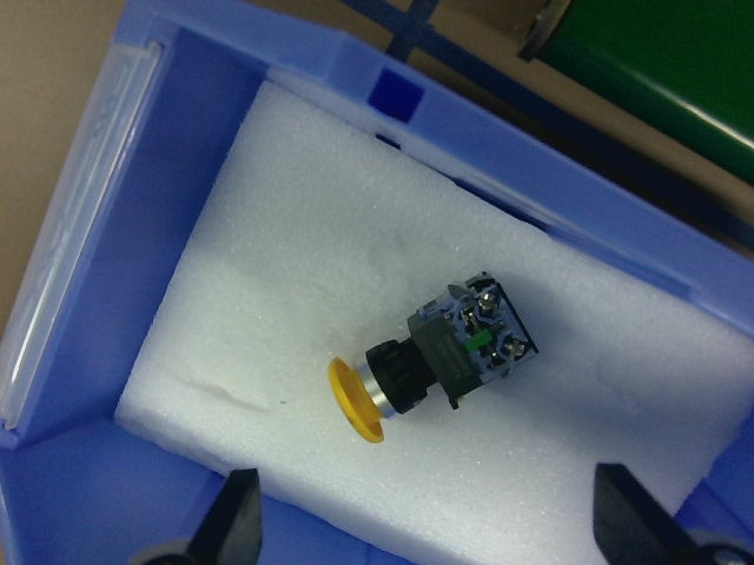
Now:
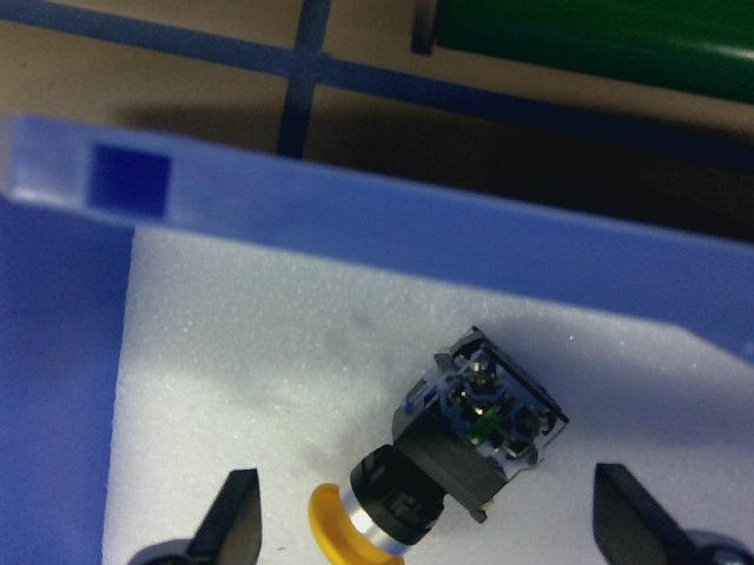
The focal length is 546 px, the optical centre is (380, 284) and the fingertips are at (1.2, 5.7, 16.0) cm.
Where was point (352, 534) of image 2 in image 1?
[361, 393]
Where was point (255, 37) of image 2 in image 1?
out of view
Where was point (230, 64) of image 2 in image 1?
[352, 6]
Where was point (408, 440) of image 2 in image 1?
[423, 335]
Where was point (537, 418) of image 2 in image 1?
[517, 345]
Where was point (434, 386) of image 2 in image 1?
[450, 303]
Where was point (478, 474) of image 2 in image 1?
[465, 373]
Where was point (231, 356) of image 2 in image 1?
[291, 241]
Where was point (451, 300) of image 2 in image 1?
[472, 248]
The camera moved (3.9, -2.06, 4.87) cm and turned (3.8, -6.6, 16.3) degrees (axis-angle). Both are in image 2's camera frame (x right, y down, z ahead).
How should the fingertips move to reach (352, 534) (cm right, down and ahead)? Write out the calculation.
Match in image 1: (361, 393)
Lens distortion: small
Corrected for the turn = (361, 393) rotated by (-3.8, 6.6, -16.3) degrees = (461, 424)
Disparity in y = 424 − 534 = -110 px
Pixels from centre = 424 − 284 = 140 px
Depth = (focal length × move down − pixels from centre × move ahead) ÷ disparity = (546 × (-2.06) − 140 × 4.87) ÷ (-110) = (-1124.76 − 681.8) ÷ (-110) = -1806.56 ÷ (-110) = 16.4 cm
Right of the camera = (x − centre x) × depth ÷ focal length = (352 − 380) × 16.4 ÷ 546 = -0.8 cm
Down from the camera = (y − centre y) × depth ÷ focal length = (534 − 284) × 16.4 ÷ 546 = 7.5 cm
From the fingertips = (right, down, depth) − fingertips = (-0.8, 7.5, 16.4) − (1.2, 5.7, 16.0) = (-2.0, 1.8, 0.4) cm
Between the fingers? maybe
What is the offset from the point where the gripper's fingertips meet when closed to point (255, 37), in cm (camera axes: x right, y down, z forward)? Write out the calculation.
Match in image 1: out of view, so can't triangulate
Depth ≈ 19.9 cm
Right of the camera = (x − centre x) × depth ÷ focal length = (255 − 380) × 19.9 ÷ 546 = -4.6 cm
Down from the camera = (y − centre y) × depth ÷ focal length = (37 − 284) × 19.9 ÷ 546 = -9.0 cm
From the fingertips = (right, down, depth) − fingertips = (-4.6, -9.0, 19.9) − (1.2, 5.7, 16.0) = (-5.8, -14.7, 3.9) cm
Between the fingers? no
